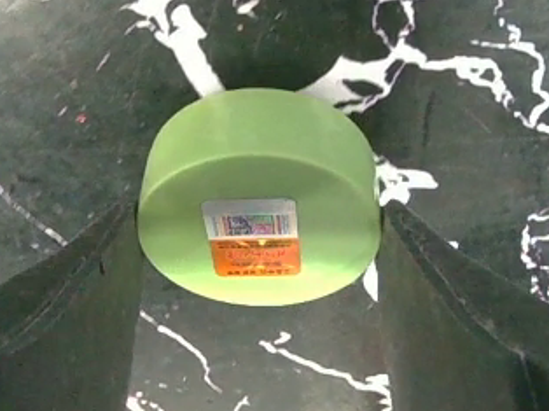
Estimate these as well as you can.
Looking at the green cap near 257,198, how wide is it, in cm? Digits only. 4.5
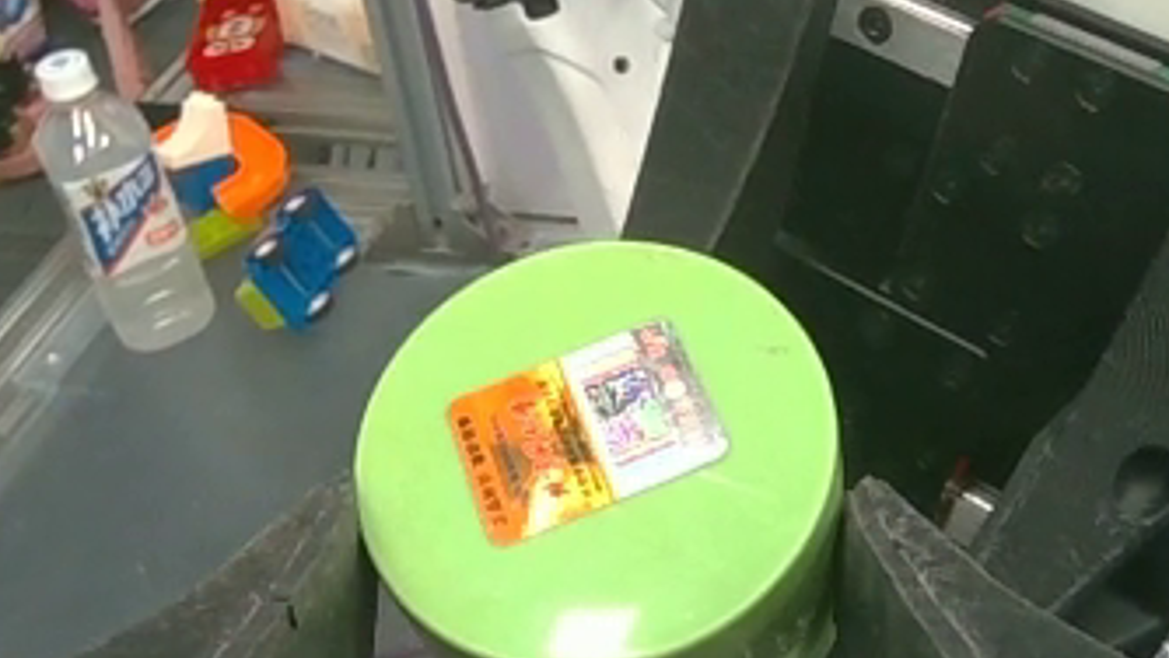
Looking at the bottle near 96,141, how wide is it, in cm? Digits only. 6.1
